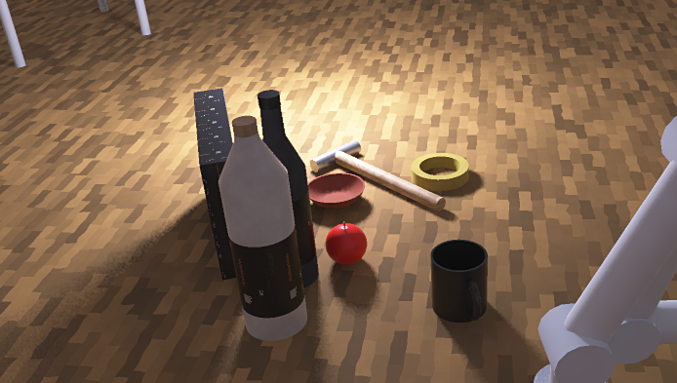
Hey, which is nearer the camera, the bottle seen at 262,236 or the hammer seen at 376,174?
bottle
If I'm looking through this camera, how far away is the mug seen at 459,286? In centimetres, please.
100
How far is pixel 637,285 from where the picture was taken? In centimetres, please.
76
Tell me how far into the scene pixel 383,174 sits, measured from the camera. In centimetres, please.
137
